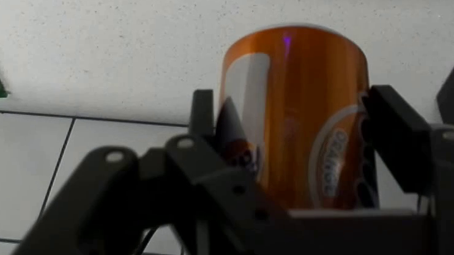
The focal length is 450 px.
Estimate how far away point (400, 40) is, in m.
0.517
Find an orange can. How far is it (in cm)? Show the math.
Location: (304, 81)
Edge pixels: (240, 123), (366, 114)
Apparent size = √((366 − 240)² + (123 − 114)²) = 126 px
True size ≈ 4.3 cm
Depth = focal length × true size ÷ apparent size = 450 × 4.3 ÷ 126 = 15.4 cm
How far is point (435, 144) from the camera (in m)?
0.122
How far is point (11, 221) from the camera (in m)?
0.604
